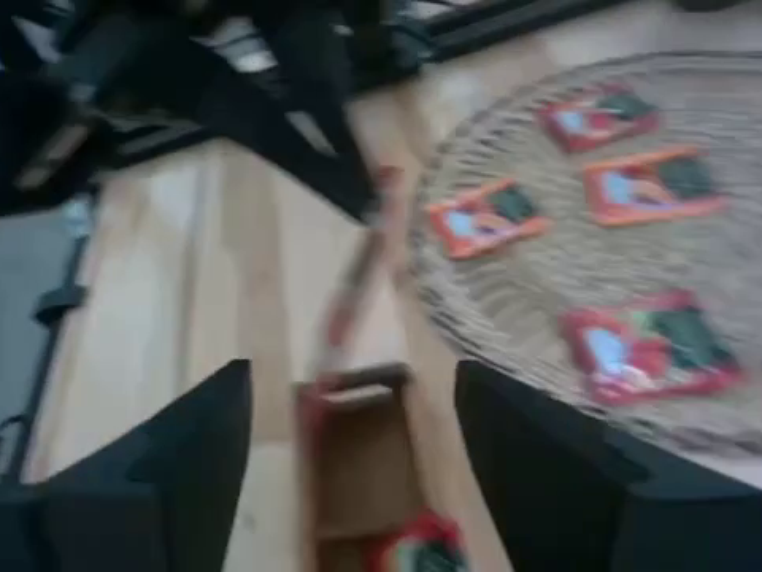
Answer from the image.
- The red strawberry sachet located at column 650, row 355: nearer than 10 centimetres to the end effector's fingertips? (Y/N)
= N
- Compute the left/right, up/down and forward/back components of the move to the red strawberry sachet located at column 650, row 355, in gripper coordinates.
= right 19.1 centimetres, down 8.7 centimetres, forward 17.6 centimetres
